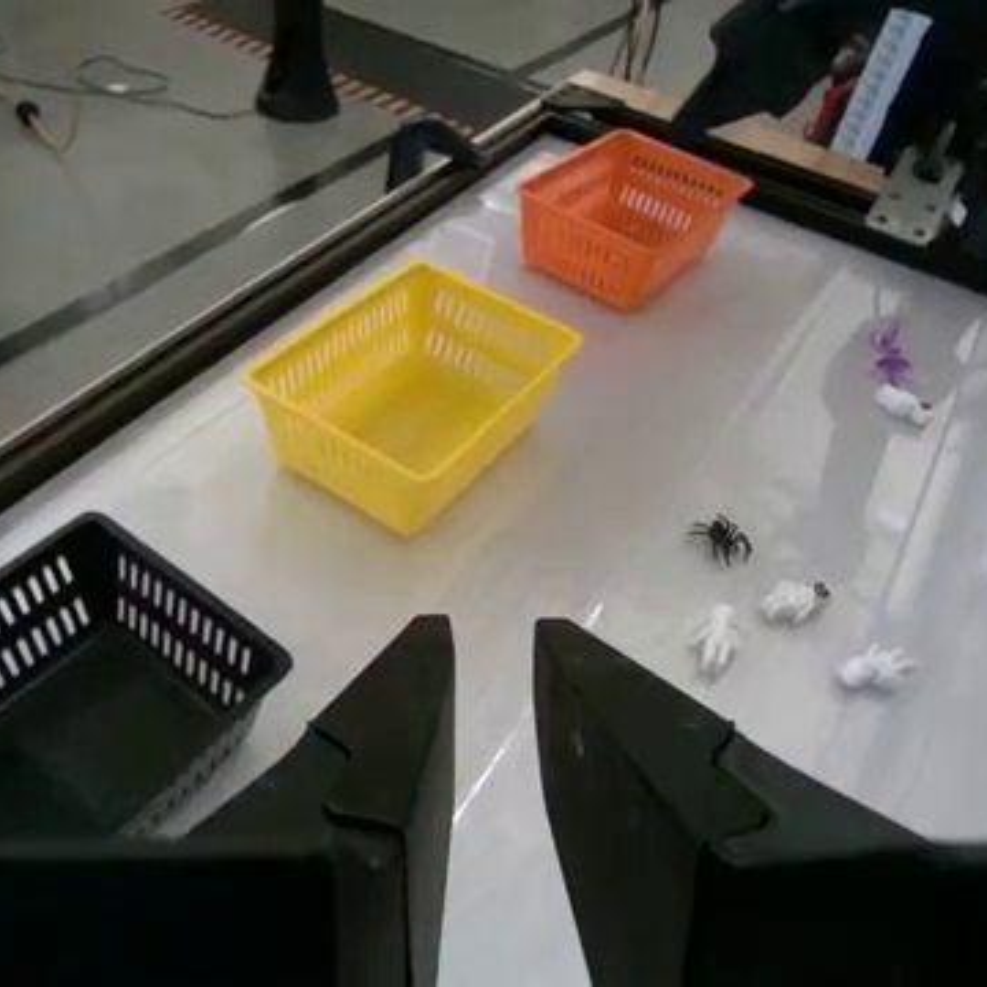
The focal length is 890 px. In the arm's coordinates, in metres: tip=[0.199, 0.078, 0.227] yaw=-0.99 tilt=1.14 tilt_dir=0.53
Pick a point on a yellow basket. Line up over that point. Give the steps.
Yellow basket: at (404, 387)
Going straight down, the gripper lands: below the image
Gap right in the image ≈ 0.006 m
Gap up in the image ≈ 0.351 m
Image right, in the arm's axes = (cos(yaw), sin(yaw)) = (cos(-0.99), sin(-0.99)) = (0.549, -0.836)
Image up, in the arm's axes = (-sin(yaw), cos(yaw)) = (0.836, 0.549)
Move = gap right * image right + gap up * image up = 0.006 * (0.549, -0.836) + 0.351 * (0.836, 0.549) = (0.297, 0.188) m
Goal = tip + move = (0.199, 0.078) + (0.297, 0.188) = (0.496, 0.266) m
Distance to move = sqrt(0.297^2 + 0.188^2) = 0.352 m
Lined up before moving (within 0.02 m)? 0.352 >= 0.02, so no
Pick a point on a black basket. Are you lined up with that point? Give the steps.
Black basket: at (53, 711)
Going straight down, the gripper lands: below the image
Gap right in the image ≈ -0.131 m
Gap up in the image ≈ 0.128 m
Image right, in the arm's axes = (cos(yaw), sin(yaw)) = (cos(-0.99), sin(-0.99)) = (0.549, -0.836)
Image up, in the arm's axes = (-sin(yaw), cos(yaw)) = (0.836, 0.549)
Move = gap right * image right + gap up * image up = -0.131 * (0.549, -0.836) + 0.128 * (0.836, 0.549) = (0.035, 0.180) m
Goal = tip + move = (0.199, 0.078) + (0.035, 0.180) = (0.234, 0.258) m
Distance to move = sqrt(0.035^2 + 0.180^2) = 0.183 m
Lined up (within 0.02 m)? 0.183 >= 0.02, so no
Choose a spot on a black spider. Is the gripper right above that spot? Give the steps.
Black spider: at (722, 533)
Going straight down, the gripper lands: below the image
Gap right in the image ≈ 0.174 m
Gap up in the image ≈ 0.254 m
Image right, in the arm's axes = (cos(yaw), sin(yaw)) = (cos(-0.99), sin(-0.99)) = (0.549, -0.836)
Image up, in the arm's axes = (-sin(yaw), cos(yaw)) = (0.836, 0.549)
Move = gap right * image right + gap up * image up = 0.174 * (0.549, -0.836) + 0.254 * (0.836, 0.549) = (0.308, -0.006) m
Goal = tip + move = (0.199, 0.078) + (0.308, -0.006) = (0.507, 0.072) m
Distance to move = sqrt(0.308^2 + (-0.006)^2) = 0.308 m
Lined up (within 0.02 m)? 0.308 >= 0.02, so no
